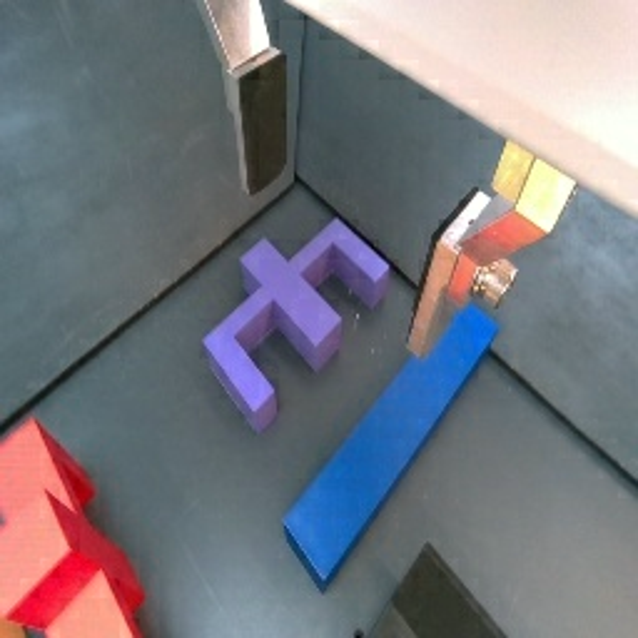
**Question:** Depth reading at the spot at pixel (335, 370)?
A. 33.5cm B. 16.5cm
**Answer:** A

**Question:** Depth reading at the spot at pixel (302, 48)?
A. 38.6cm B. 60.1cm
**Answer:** A

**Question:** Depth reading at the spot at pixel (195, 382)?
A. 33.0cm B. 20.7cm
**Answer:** A

